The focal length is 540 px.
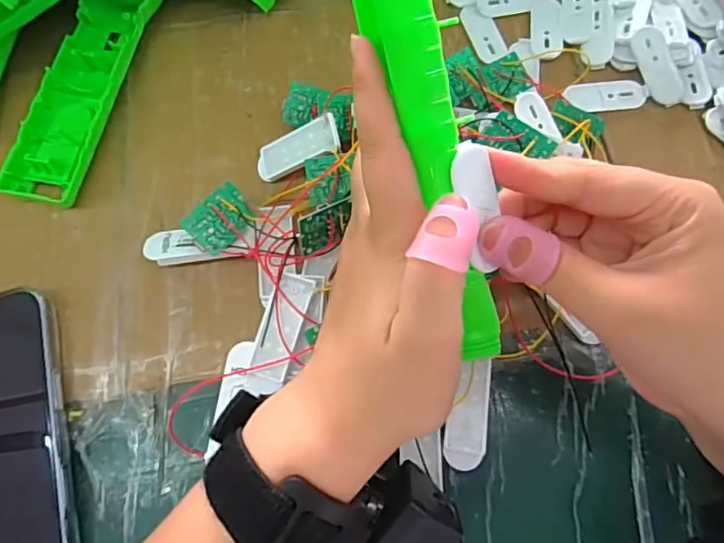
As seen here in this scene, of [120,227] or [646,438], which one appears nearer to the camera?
[646,438]

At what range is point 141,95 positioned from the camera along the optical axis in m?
0.328

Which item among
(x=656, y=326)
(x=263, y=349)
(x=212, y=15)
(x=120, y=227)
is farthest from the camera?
(x=212, y=15)

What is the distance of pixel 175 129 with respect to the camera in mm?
323

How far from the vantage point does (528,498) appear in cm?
27.5

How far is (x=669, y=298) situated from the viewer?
181 mm

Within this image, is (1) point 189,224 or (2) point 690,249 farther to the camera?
(1) point 189,224

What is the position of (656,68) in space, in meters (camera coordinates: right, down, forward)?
(0.178, -0.124, 0.310)

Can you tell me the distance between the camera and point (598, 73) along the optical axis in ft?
1.054

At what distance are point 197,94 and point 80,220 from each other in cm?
10.0

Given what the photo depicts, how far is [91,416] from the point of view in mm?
287

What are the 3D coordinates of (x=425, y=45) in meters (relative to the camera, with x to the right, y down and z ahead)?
(0.021, -0.077, 0.173)

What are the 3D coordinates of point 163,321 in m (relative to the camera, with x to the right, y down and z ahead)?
(-0.104, 0.024, 0.295)

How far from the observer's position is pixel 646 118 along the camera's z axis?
0.315m

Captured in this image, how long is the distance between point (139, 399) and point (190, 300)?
0.053 meters

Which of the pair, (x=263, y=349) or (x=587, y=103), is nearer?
(x=263, y=349)

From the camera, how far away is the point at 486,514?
0.272 metres

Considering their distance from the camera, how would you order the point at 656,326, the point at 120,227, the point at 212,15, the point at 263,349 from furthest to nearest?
the point at 212,15, the point at 120,227, the point at 263,349, the point at 656,326

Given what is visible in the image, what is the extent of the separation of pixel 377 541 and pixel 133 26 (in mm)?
310

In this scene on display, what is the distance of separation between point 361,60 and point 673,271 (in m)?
0.129

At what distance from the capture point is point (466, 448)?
10.87 inches

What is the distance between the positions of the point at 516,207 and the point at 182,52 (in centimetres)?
24.7

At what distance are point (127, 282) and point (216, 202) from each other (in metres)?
0.067
